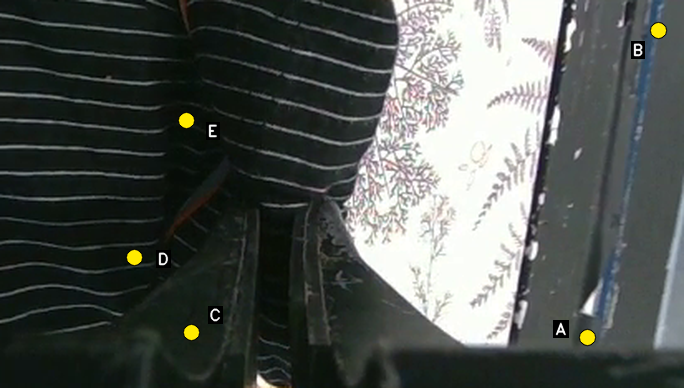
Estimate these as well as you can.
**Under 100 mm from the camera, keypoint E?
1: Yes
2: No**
2: No

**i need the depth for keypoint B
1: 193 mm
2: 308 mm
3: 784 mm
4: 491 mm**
2: 308 mm

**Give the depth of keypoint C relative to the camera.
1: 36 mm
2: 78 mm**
2: 78 mm

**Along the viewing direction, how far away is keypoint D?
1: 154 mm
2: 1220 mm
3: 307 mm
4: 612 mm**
1: 154 mm

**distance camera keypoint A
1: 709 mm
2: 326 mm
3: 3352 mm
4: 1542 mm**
2: 326 mm

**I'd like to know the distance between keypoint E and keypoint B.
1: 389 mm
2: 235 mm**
2: 235 mm

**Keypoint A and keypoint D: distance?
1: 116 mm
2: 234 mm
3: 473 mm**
2: 234 mm

